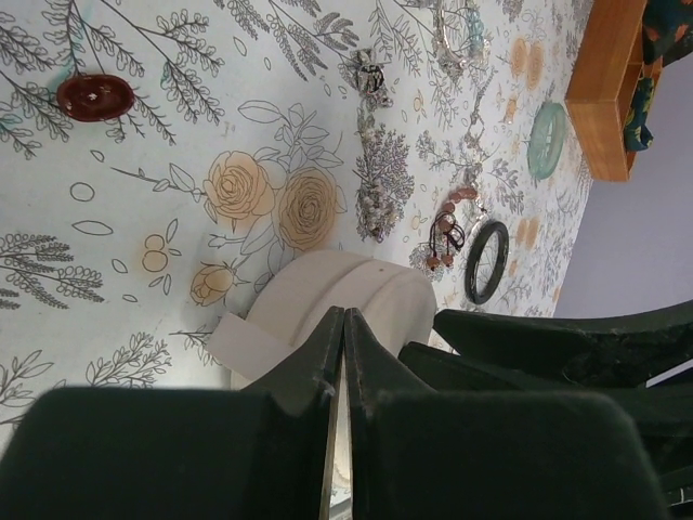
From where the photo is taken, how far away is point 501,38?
1.007 ft

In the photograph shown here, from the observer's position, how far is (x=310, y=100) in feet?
0.60

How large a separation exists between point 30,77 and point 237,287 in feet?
0.32

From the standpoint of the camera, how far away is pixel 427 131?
0.26 metres

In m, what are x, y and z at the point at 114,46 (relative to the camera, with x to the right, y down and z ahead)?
(-0.068, -0.064, 0.121)

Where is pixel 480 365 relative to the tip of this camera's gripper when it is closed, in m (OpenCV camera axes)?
(0.058, 0.022, 0.023)

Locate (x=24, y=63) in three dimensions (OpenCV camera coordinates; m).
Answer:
(-0.083, -0.052, 0.107)

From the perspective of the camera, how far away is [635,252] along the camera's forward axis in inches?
26.45

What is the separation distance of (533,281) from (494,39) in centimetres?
32.6

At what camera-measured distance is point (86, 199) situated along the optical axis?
0.409ft

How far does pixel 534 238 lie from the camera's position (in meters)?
0.49

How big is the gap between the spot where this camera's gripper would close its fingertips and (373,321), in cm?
2.0

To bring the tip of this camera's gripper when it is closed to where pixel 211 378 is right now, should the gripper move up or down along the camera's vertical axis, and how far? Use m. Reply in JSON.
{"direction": "down", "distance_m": 0.029}

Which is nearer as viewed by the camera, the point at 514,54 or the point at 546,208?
the point at 514,54

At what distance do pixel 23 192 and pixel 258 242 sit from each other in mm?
83

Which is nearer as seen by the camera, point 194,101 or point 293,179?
point 194,101

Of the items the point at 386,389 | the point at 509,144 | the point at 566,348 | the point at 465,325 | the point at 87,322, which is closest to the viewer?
the point at 386,389

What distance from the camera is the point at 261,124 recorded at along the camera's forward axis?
16.6cm

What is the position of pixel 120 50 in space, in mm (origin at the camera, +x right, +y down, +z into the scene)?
(-67, -63, 123)

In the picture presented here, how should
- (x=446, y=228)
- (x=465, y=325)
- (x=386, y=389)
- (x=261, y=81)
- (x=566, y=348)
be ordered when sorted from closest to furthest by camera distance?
(x=386, y=389) → (x=261, y=81) → (x=566, y=348) → (x=465, y=325) → (x=446, y=228)

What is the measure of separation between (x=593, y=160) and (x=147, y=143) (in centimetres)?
62.2

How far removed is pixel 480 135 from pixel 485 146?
0.01 metres

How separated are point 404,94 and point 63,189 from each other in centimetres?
17.5

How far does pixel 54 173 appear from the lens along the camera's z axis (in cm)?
11.7

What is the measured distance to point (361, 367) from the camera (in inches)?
3.62

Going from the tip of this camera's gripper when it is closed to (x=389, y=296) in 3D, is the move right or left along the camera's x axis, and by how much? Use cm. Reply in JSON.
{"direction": "right", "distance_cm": 2.0}
